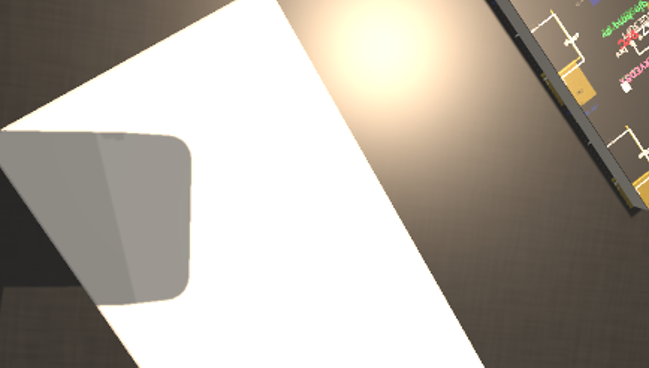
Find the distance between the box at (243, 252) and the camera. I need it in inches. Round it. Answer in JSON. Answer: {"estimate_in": 8}
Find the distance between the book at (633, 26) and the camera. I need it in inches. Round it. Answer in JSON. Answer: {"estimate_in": 11}
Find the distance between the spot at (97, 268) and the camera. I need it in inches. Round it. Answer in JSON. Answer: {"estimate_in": 8}
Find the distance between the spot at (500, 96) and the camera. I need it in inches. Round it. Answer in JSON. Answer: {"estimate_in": 12}
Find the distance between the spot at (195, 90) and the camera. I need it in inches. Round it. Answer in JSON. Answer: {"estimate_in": 8}
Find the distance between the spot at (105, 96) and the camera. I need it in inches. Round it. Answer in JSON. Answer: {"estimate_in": 8}
